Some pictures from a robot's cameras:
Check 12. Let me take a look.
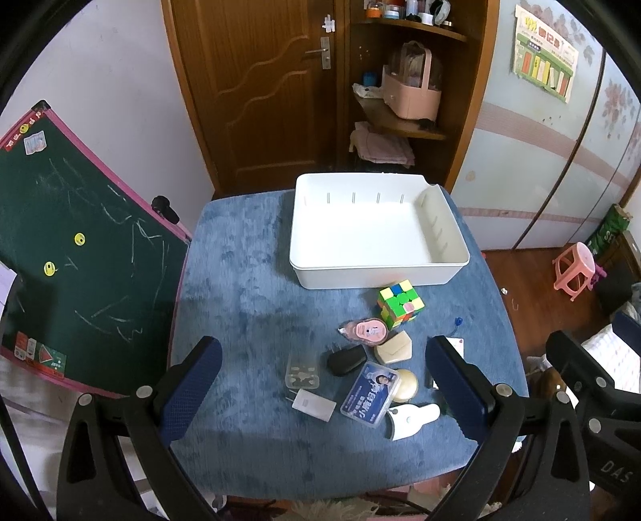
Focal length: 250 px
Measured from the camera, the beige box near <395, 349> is 35.5 centimeters away.
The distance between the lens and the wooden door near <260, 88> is 101.2 centimeters.
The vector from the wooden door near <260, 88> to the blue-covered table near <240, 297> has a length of 116.1 centimeters.
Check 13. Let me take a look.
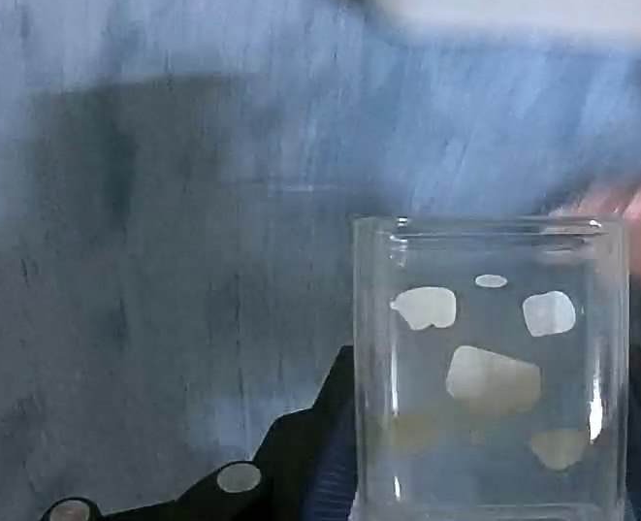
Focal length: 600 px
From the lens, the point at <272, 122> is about 22.2 centimeters away.
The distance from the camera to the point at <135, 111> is 23.7 centimeters.
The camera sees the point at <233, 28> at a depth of 23.5 centimeters.
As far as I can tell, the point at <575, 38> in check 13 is 20.3 centimeters from the camera.
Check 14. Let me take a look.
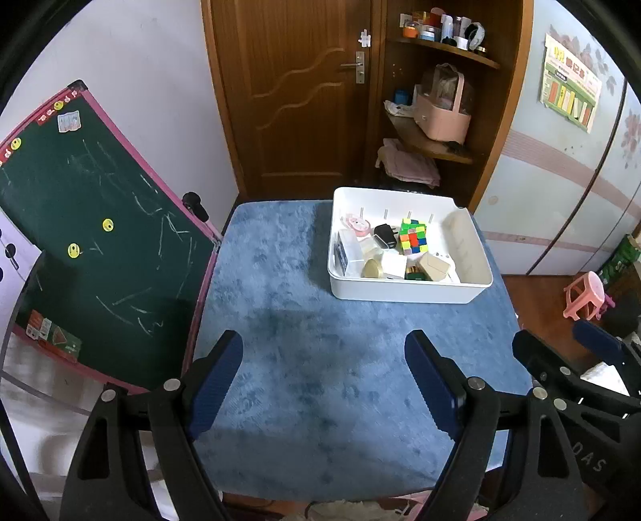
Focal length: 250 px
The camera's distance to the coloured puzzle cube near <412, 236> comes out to 47.4 centimeters.
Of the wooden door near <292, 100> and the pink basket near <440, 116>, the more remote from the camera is the wooden door.
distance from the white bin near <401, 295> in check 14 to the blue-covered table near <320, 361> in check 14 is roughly 17.9 centimeters
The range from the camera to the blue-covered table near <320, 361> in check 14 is 38.6 centimeters.
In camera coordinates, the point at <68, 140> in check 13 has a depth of 24.2 centimeters.
